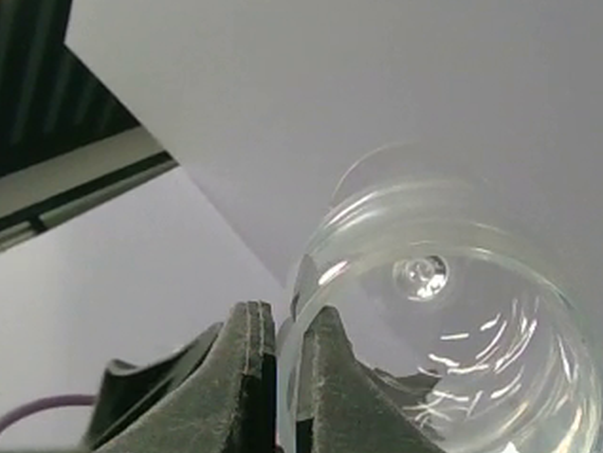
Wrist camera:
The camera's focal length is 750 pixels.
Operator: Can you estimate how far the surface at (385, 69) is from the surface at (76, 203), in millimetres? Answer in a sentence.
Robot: The estimated distance from the surface at (385, 69) to the surface at (76, 203) is 2697 mm.
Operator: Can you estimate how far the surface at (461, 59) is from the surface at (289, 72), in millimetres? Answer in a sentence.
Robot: The estimated distance from the surface at (461, 59) to the surface at (289, 72) is 232 mm.
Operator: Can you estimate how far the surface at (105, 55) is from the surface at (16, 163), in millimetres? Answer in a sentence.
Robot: The estimated distance from the surface at (105, 55) to the surface at (16, 163) is 2144 mm.
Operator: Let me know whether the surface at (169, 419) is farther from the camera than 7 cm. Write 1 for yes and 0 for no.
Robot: 1
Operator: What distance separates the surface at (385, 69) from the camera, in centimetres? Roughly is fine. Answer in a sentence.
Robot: In this image, the depth of the surface at (385, 69) is roughly 77 cm.
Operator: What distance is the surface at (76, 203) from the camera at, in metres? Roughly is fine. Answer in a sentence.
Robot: The surface at (76, 203) appears at a camera distance of 3.25 m.
